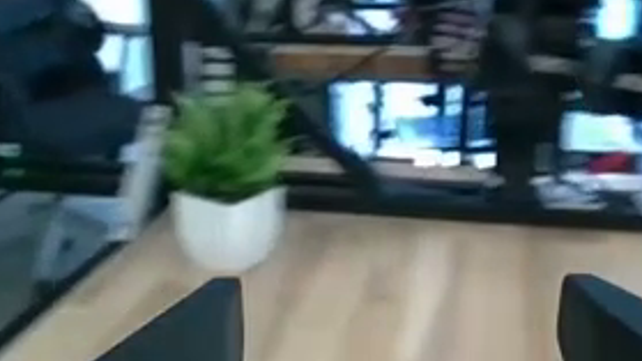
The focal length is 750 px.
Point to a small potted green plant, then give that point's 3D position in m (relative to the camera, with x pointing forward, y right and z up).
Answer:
(226, 173), at (0.628, -0.078, 0.005)

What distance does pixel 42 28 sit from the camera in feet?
3.09

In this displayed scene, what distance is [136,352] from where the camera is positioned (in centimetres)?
8.0

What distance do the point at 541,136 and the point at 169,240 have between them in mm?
376

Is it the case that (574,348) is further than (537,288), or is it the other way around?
(537,288)

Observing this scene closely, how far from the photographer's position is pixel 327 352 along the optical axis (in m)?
0.52

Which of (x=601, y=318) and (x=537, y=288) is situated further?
(x=537, y=288)

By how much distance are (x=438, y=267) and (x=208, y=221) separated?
201mm

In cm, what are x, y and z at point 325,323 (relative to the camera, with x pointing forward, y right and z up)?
(55.8, 0.4, -10.7)

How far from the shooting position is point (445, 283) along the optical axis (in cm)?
61.2

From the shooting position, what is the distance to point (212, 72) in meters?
0.75

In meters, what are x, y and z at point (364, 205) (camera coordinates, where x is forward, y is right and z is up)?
(0.768, 0.046, -0.026)

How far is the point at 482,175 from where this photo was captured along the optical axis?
2.572ft

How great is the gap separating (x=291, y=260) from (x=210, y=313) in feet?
1.89

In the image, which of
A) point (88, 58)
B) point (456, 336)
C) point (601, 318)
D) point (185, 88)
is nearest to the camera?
point (601, 318)

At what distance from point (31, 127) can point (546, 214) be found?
1.893 ft

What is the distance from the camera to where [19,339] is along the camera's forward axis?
551 millimetres

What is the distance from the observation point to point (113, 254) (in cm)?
69.6
